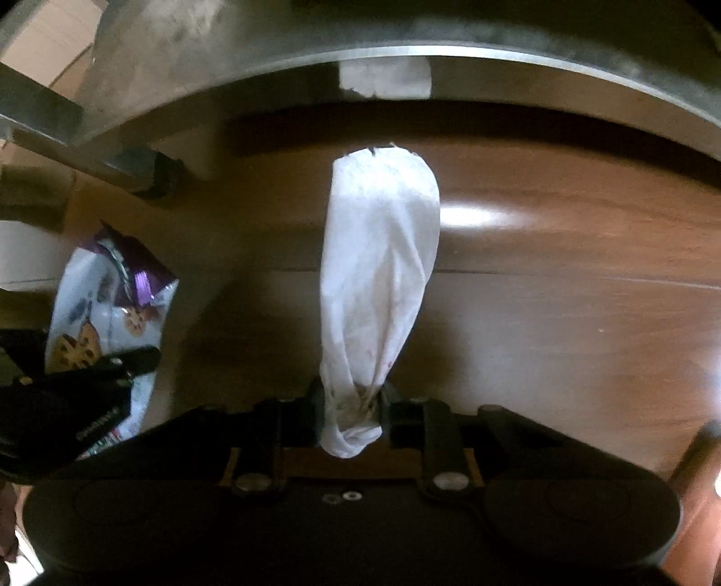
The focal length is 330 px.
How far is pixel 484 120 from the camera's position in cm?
18.9

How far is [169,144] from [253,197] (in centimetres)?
11.5

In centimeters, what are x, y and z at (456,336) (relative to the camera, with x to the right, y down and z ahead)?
(6.0, 1.8, 18.9)

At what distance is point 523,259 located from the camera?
0.183 m

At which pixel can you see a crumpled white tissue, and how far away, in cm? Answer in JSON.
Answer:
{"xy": [379, 271], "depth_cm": 12.4}

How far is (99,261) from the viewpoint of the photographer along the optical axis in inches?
5.21

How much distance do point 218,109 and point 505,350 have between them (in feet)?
0.671

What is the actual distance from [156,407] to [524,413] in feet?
0.881

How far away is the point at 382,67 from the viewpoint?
0.372 ft

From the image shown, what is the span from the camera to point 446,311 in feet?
0.627

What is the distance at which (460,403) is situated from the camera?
7.36 inches

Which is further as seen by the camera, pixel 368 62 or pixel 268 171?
pixel 268 171

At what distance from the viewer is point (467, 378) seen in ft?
0.613

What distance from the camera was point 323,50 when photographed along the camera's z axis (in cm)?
10.4

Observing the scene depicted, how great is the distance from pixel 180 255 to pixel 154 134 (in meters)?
0.104

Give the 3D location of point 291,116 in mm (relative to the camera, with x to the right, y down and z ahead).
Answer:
(-46, -138, 216)

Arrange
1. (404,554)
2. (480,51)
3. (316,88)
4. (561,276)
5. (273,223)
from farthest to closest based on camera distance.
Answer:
(273,223), (561,276), (316,88), (480,51), (404,554)

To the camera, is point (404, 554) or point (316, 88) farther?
point (316, 88)
